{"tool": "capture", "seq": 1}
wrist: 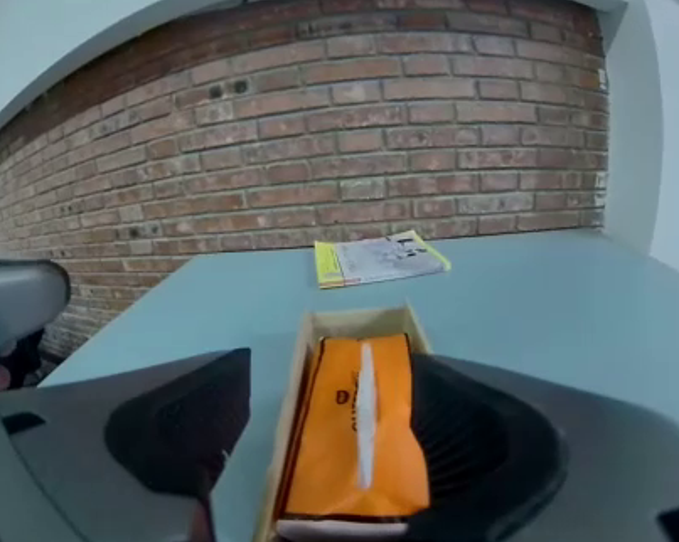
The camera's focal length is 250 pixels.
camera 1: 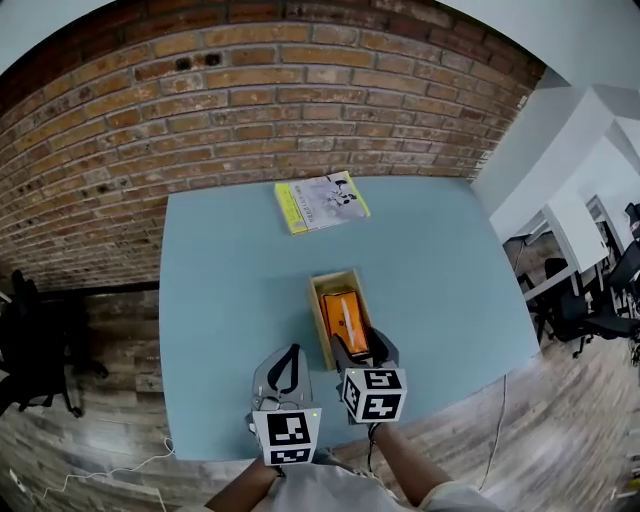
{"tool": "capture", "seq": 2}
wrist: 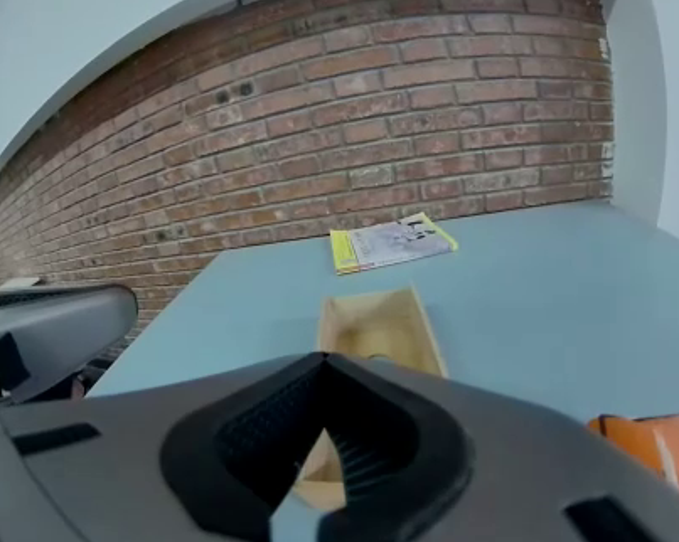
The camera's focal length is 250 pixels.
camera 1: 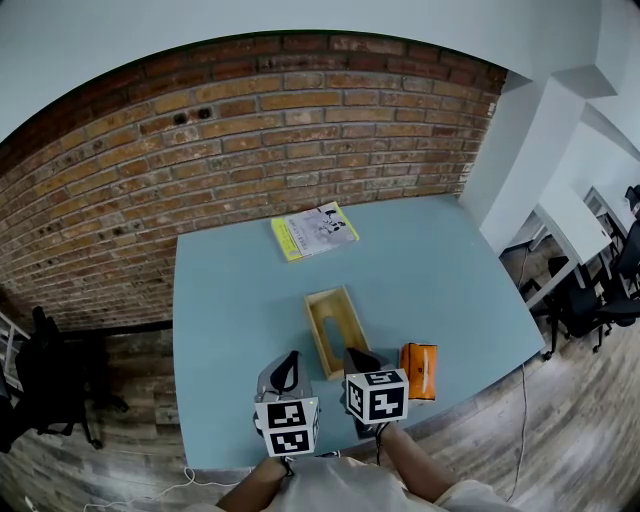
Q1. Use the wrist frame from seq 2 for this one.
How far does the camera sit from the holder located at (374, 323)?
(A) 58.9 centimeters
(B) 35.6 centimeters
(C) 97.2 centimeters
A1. (B) 35.6 centimeters

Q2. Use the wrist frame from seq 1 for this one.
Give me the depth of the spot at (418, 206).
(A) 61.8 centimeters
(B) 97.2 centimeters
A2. (A) 61.8 centimeters

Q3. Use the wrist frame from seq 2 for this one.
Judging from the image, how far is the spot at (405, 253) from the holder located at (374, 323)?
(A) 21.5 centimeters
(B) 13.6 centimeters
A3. (A) 21.5 centimeters

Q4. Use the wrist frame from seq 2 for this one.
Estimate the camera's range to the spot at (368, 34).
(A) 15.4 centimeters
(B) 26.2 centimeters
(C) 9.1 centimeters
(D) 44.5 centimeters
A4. (D) 44.5 centimeters

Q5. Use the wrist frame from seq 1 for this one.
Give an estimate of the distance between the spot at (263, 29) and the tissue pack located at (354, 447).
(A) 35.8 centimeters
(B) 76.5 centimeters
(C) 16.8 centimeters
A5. (B) 76.5 centimeters

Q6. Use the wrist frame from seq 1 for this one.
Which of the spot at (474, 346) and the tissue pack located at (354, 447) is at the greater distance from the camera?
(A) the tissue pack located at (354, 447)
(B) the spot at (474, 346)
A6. (B) the spot at (474, 346)

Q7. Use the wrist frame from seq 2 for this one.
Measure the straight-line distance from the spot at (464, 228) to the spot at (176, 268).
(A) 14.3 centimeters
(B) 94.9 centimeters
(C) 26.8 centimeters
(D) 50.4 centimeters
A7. (B) 94.9 centimeters

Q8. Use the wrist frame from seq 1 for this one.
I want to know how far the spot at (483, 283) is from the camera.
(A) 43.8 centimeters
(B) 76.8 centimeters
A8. (A) 43.8 centimeters

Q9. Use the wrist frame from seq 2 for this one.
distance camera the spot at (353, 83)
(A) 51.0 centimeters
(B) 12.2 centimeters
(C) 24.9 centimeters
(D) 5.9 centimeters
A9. (A) 51.0 centimeters

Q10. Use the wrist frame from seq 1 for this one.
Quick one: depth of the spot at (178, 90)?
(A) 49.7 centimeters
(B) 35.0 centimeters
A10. (A) 49.7 centimeters

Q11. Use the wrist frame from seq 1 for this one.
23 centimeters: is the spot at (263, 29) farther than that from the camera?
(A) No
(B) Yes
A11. (B) Yes

